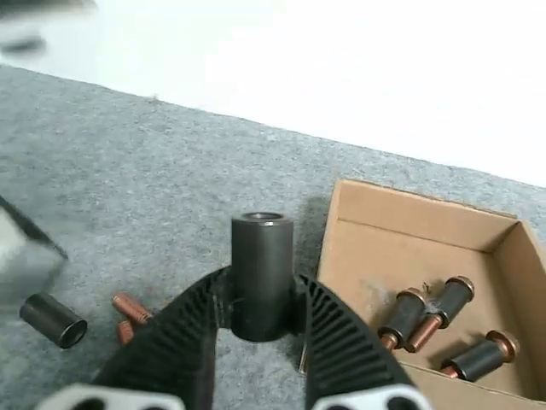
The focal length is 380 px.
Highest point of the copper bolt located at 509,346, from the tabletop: 2 centimeters
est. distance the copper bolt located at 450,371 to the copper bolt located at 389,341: 4 centimeters
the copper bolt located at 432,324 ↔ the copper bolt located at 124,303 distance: 19 centimeters
